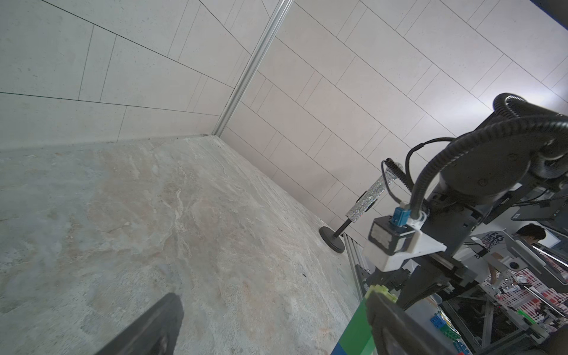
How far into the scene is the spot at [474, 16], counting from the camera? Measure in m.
Looks like 0.626 m.
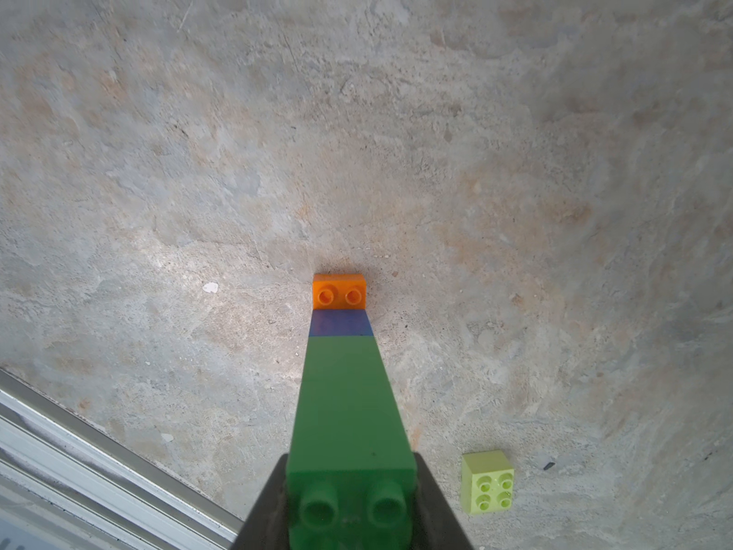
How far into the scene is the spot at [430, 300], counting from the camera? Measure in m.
Looks like 0.211 m.
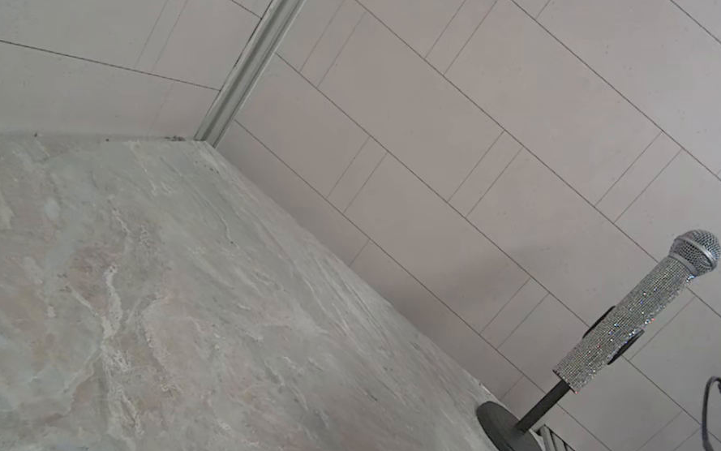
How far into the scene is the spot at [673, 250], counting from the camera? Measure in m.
Looks like 0.629 m.
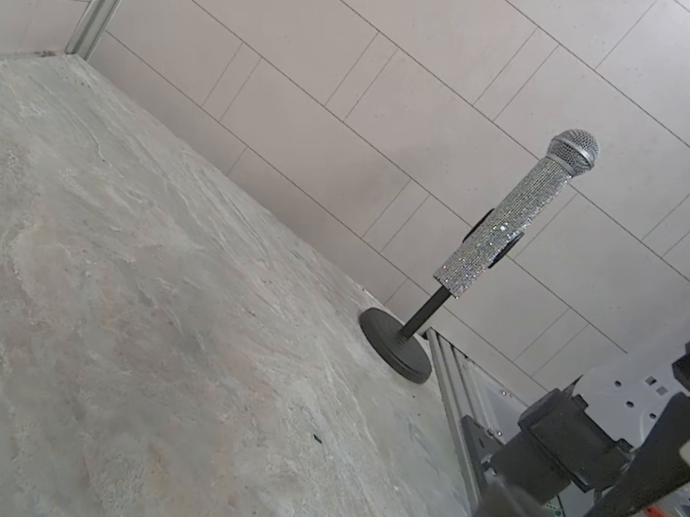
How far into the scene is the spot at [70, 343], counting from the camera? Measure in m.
Looks like 0.376 m.
